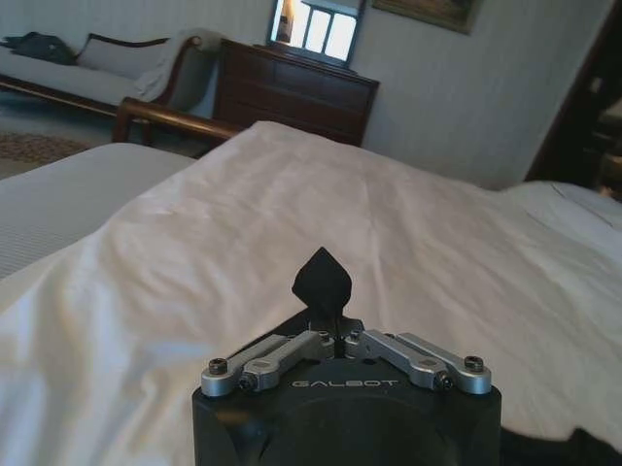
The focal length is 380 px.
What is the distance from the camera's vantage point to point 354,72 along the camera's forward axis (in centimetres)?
295.2

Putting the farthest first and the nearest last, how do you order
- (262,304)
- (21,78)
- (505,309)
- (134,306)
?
(21,78) > (505,309) > (262,304) > (134,306)

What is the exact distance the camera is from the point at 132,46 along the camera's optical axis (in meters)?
2.995

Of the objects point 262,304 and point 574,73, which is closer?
point 262,304

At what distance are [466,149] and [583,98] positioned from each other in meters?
0.914

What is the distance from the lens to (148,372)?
0.315m

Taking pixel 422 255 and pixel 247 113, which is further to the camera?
pixel 247 113

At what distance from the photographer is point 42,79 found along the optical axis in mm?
2530

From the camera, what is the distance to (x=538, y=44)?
9.676ft

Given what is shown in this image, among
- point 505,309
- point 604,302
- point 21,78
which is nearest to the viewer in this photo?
point 505,309

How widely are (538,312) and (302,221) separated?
1.331ft

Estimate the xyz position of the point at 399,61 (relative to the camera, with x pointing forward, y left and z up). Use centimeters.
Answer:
(303.9, -69.4, 140.7)

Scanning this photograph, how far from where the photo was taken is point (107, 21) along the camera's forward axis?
2.985 meters

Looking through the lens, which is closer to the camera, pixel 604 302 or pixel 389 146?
pixel 604 302

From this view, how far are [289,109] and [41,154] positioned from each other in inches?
62.11

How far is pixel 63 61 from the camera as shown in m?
2.878

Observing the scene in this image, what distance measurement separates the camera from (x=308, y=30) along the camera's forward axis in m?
2.964

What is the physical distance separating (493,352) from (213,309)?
339 mm

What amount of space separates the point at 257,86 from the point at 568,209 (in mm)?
2189

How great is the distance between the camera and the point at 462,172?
11.028ft

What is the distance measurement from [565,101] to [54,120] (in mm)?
3898

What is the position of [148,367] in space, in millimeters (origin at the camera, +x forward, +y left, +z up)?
(319, 137, -108)

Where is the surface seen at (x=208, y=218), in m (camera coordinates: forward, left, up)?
(0.585, 0.158, 0.030)
